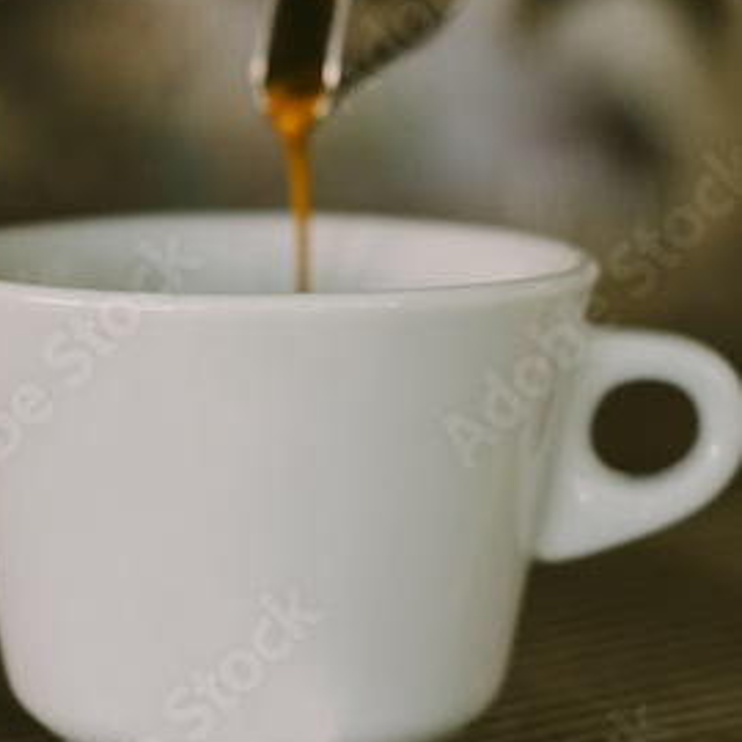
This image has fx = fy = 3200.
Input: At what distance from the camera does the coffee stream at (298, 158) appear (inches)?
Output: 14.7
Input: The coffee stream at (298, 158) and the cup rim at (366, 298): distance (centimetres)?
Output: 4.8
